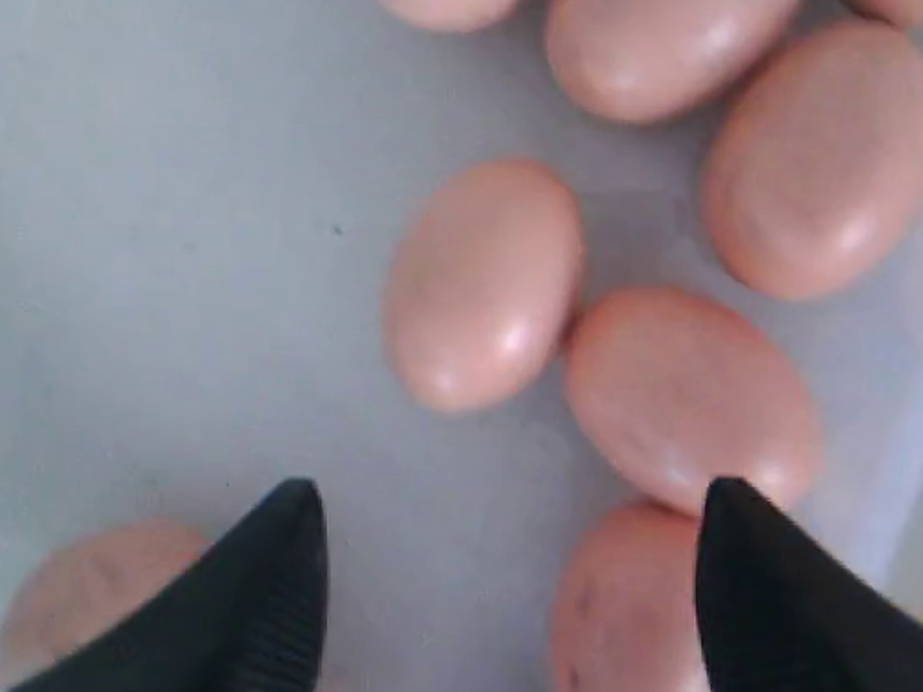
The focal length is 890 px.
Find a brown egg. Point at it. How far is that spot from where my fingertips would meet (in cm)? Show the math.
Where the fingertips would meet: at (512, 541), depth ≈ 12.0 cm
Brown egg: at (820, 168), depth ≈ 17.3 cm
Forward = object depth - fingertip depth = 17.3 - 12.0 = 5.3 cm
Right of the fingertips ≈ 5.9 cm
Down from the fingertips ≈ -5.8 cm
Distance = sqrt(forward^2 + right^2 + down^2) = sqrt(5.3^2 + 5.9^2 + (-5.8)^2) = 9.8 cm
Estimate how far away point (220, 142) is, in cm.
23.3
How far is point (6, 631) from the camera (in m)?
0.20
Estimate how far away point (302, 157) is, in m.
0.23
